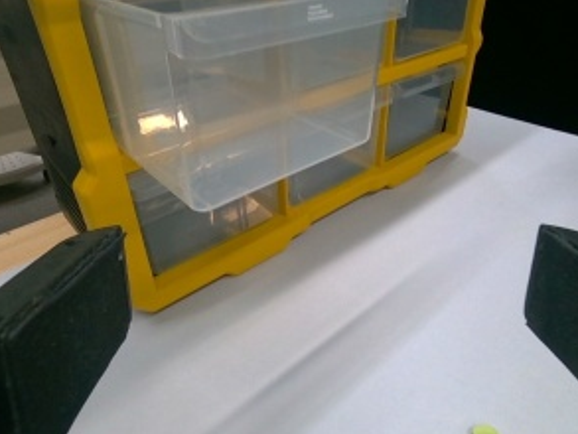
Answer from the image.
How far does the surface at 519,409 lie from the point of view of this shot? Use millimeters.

roughly 234mm

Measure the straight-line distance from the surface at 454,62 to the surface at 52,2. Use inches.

roughly 14in

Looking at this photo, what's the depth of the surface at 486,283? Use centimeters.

roughly 32cm

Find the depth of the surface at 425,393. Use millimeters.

roughly 243mm

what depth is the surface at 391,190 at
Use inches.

roughly 17in

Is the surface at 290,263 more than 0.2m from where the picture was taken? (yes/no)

yes

